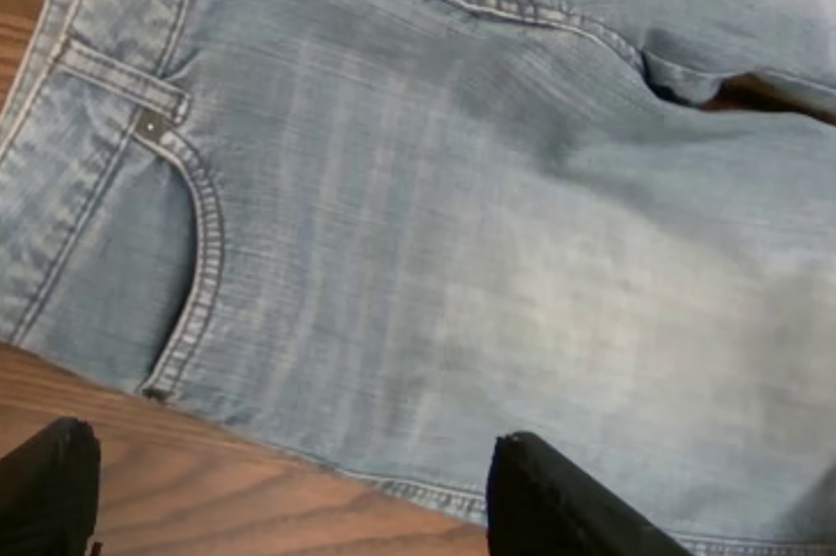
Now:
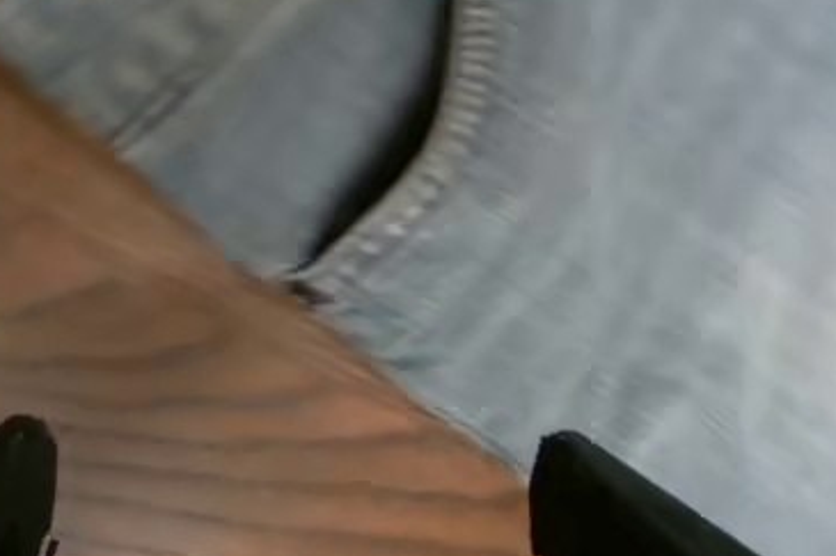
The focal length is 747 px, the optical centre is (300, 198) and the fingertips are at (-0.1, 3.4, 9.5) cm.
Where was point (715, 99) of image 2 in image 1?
[384, 198]
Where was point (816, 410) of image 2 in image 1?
[536, 369]
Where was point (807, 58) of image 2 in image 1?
[435, 155]
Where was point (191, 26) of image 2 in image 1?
[38, 262]
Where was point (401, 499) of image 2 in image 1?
[291, 522]
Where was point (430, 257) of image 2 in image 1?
[220, 348]
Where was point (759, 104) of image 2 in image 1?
[414, 191]
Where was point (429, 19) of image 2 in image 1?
[184, 212]
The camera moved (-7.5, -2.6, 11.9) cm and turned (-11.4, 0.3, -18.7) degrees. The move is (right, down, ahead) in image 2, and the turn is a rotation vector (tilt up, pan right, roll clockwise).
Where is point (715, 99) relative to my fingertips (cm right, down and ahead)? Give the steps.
In image 1: (384, 198)
Lens distortion: small
Without the rotation = (384, 198) rotated by (11.4, -0.3, 18.7) degrees = (401, 77)
Disparity in x = 401 − 715 = -314 px
Pixels from centre = 401 − 300 = 101 px
Depth = (focal length × move right − pixels from centre × move ahead) ÷ disparity = (747 × (-7.5) − 101 × 11.9) ÷ (-314) = (-5602.5 − 1201.9) ÷ (-314) = -6804.4 ÷ (-314) = 21.7 cm
Right of the camera = (x − centre x) × depth ÷ focal length = (715 − 300) × 21.7 ÷ 747 = 12.1 cm
Down from the camera = (y − centre y) × depth ÷ focal length = (99 − 198) × 21.7 ÷ 747 = -2.9 cm
Offset = (right, down, depth) − fingertips = (12.1, -2.9, 21.7) − (-0.1, 3.4, 9.5) = (12.2, -6.3, 12.2) cm
Would closing now pinch that exact spot? no
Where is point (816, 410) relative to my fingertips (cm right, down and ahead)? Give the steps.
In image 1: (536, 369)
Lens distortion: small
Without the rotation = (536, 369) rotated by (11.4, -0.3, 18.7) degrees = (483, 283)
Disparity in x = 483 − 816 = -333 px
Pixels from centre = 483 − 300 = 183 px
Depth = (focal length × move right − pixels from centre × move ahead) ÷ disparity = (747 × (-7.5) − 183 × 11.9) ÷ (-333) = (-5602.5 − 2177.7) ÷ (-333) = -7780.2 ÷ (-333) = 23.4 cm
Right of the camera ≈ 16.4 cm
Down from the camera ≈ 6.7 cm
Offset = (right, down, depth) − fingertips = (16.4, 6.7, 23.4) − (-0.1, 3.4, 9.5) = (16.5, 3.3, 13.9) cm
Would closing now pinch that exact spot? no
